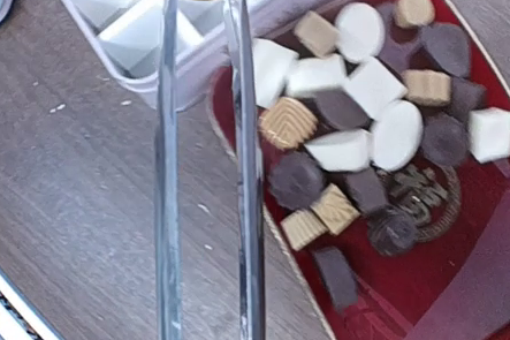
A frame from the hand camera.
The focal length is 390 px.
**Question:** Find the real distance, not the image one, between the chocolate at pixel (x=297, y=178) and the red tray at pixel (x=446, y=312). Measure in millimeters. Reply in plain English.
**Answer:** Straight-line distance, the chocolate at pixel (x=297, y=178) to the red tray at pixel (x=446, y=312): 127 mm.

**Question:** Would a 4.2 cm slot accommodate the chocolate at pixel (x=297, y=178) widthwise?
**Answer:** Yes

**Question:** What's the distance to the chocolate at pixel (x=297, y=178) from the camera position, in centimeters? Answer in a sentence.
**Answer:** The distance from the camera to the chocolate at pixel (x=297, y=178) is 20.3 cm.

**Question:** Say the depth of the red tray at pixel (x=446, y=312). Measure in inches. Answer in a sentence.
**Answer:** Along the camera's viewing axis, the red tray at pixel (x=446, y=312) is 7.9 in out.

